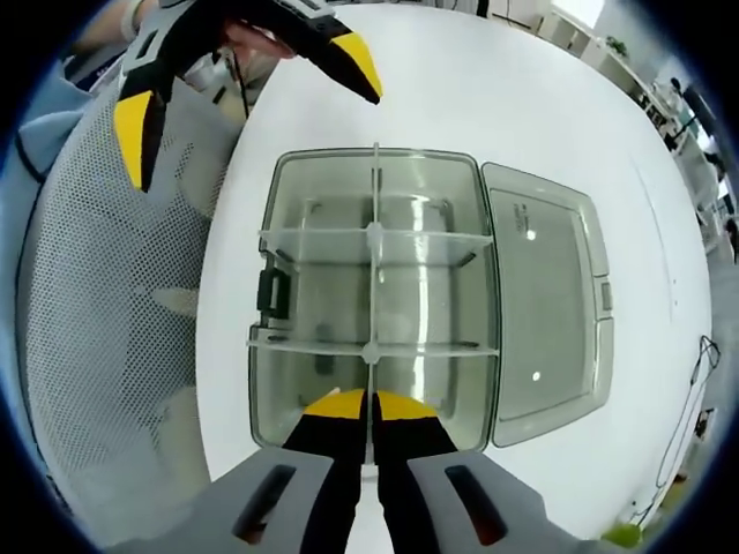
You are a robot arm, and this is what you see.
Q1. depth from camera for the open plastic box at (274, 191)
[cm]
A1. 11.9cm

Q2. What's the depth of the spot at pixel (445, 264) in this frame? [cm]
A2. 15.1cm

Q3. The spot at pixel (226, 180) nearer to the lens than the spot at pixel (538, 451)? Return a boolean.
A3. False

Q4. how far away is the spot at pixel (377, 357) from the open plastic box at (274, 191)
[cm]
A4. 10.0cm

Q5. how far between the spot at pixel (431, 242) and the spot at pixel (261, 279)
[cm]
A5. 8.5cm

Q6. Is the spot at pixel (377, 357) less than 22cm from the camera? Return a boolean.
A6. True

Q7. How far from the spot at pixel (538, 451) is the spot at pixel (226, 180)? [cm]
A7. 34.7cm

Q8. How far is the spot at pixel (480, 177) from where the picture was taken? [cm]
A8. 12.0cm

